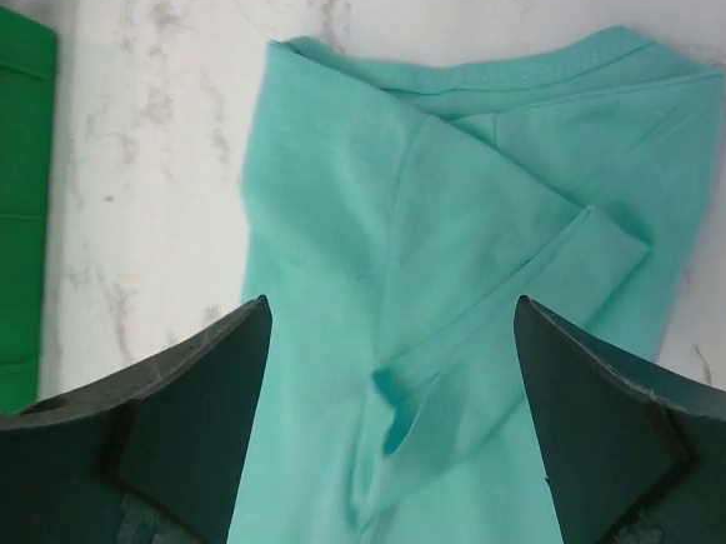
<question>If this image is rotated 90 degrees counterclockwise, would the marble end up below or above the gripper?</question>
<answer>Below</answer>
<question>Suppose the arm on whichever side of the frame is closer handles the marble. Is that the left-side arm?</question>
<answer>Yes</answer>
<question>After turning this image 90 degrees to the left, is the green plastic crate seen at (29, 44) in the top or bottom half?</question>
<answer>Bottom</answer>
